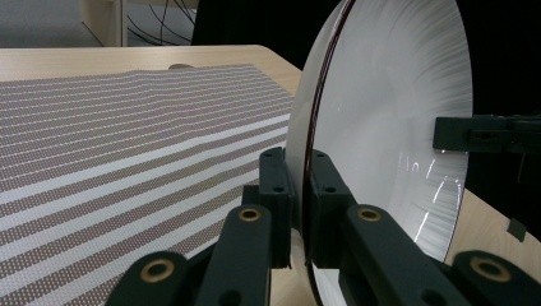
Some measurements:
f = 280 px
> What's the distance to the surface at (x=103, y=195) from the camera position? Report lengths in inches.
The surface at (x=103, y=195) sits about 8.9 inches away.
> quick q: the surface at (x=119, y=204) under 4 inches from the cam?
no
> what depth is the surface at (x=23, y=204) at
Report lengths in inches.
7.9 inches.
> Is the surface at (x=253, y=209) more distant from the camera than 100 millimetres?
no
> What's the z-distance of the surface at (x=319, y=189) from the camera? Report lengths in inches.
Its depth is about 3.1 inches.
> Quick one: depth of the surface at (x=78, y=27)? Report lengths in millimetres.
About 1790 millimetres.
